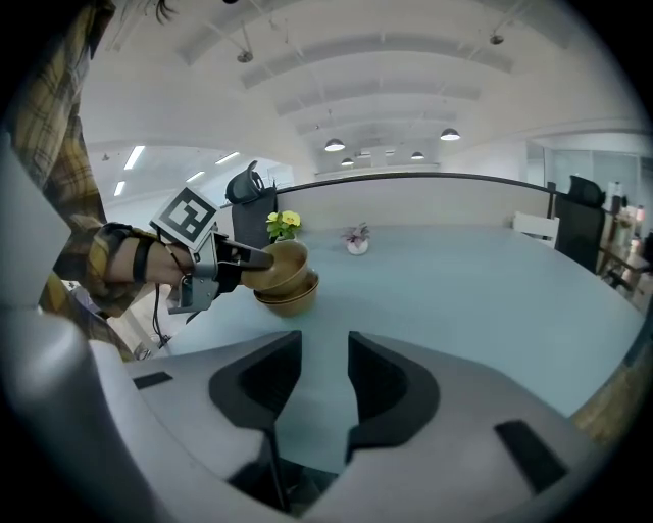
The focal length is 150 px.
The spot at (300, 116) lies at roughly 324.0 centimetres from the camera.
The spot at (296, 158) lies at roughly 439.2 centimetres from the camera.
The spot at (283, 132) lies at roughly 343.4 centimetres from the camera.
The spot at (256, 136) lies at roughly 273.8 centimetres from the camera.
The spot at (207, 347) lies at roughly 19.1 centimetres from the camera.
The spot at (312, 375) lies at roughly 15.7 centimetres from the camera.
